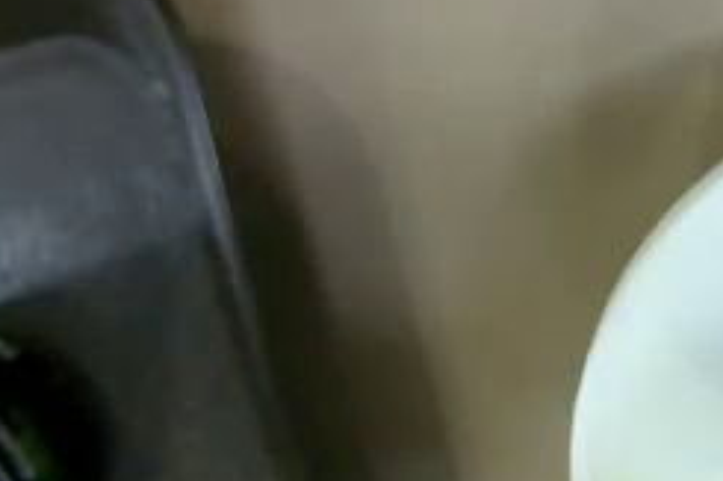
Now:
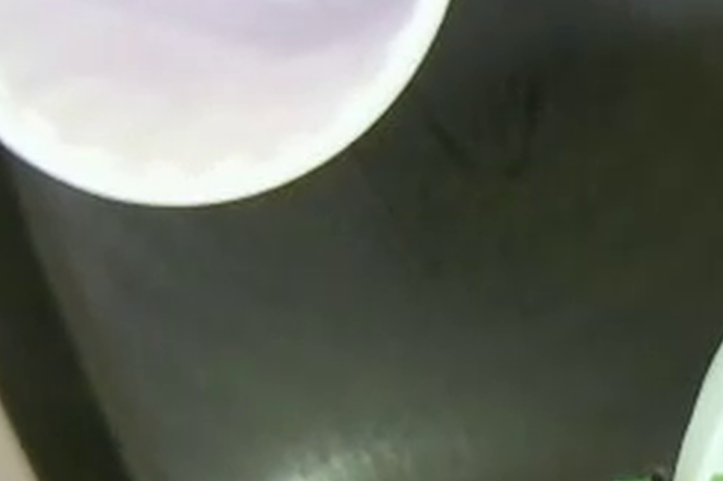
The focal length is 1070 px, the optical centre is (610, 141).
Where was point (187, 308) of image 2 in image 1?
out of view
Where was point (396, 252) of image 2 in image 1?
out of view
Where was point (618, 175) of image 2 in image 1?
out of view
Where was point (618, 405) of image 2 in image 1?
out of view
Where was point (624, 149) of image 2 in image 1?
out of view
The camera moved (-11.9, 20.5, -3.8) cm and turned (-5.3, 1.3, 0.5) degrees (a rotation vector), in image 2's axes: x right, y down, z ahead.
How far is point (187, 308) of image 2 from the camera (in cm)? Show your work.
Same point in image 1: out of view, so can't triangulate
Depth: about 28.4 cm
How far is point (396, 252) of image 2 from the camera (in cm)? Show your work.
Same point in image 1: out of view, so can't triangulate
Depth: about 28.5 cm
